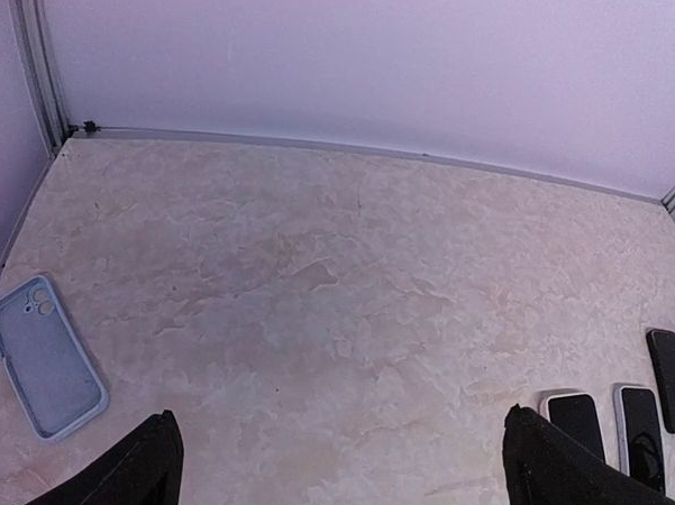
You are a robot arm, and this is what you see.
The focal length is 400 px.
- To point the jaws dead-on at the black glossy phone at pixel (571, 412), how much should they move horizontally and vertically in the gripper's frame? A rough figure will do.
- 235 mm right; 209 mm down
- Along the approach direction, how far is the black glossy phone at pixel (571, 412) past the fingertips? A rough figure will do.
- approx. 153 mm
